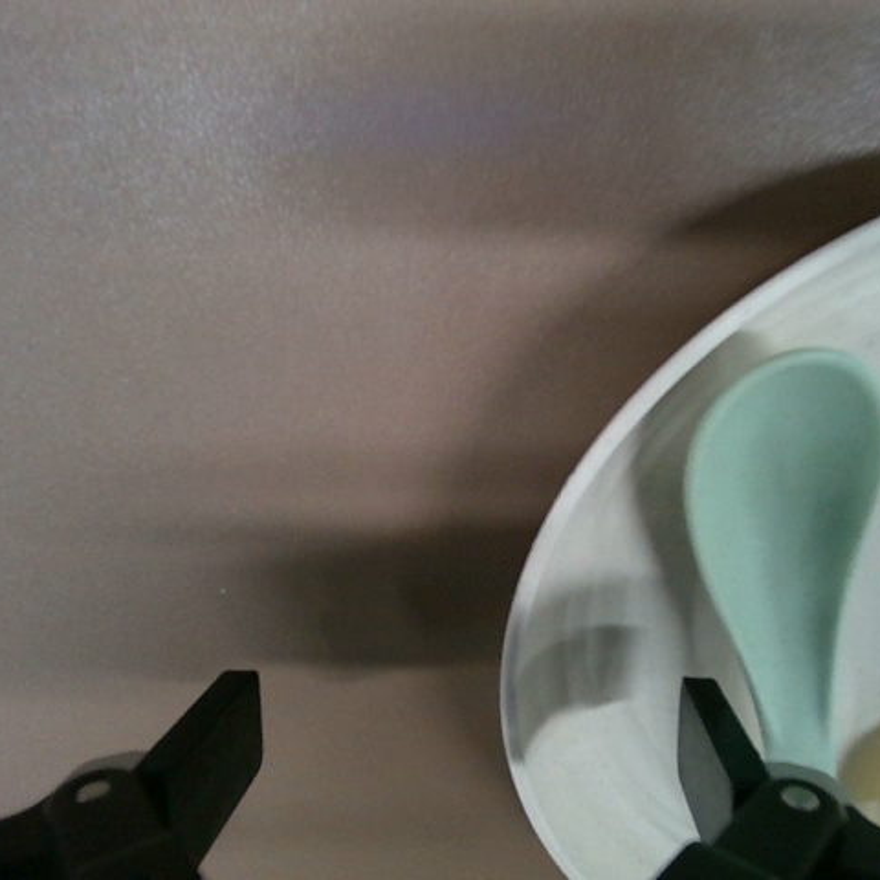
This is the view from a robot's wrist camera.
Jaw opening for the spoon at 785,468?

3.4 centimeters

